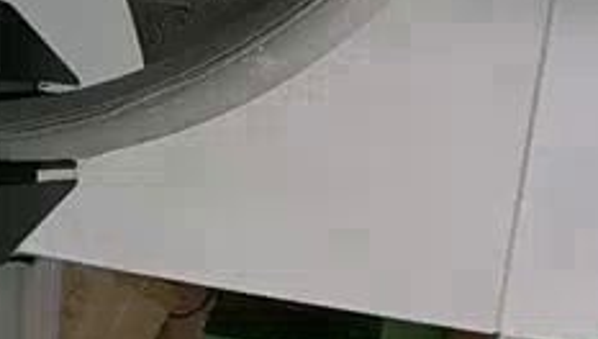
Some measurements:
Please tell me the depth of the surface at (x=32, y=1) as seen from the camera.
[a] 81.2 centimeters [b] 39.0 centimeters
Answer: [b]
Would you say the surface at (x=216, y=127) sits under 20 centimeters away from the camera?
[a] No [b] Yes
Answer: [a]
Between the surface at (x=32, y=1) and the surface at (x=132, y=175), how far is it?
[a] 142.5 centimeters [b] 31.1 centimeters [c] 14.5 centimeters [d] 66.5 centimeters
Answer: [c]
